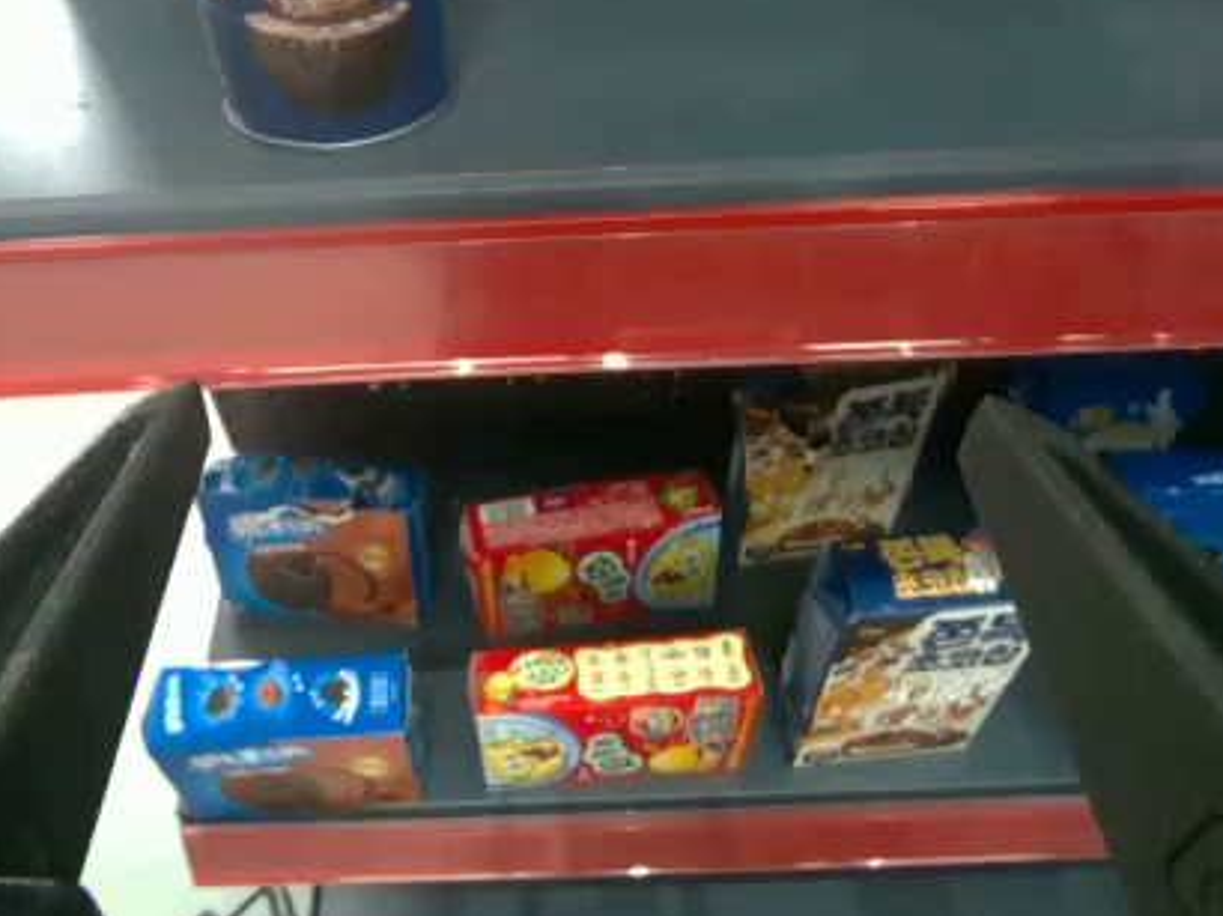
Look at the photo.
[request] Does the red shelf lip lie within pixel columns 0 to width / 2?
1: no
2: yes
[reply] 1
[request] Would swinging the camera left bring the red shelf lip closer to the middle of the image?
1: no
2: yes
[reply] 1
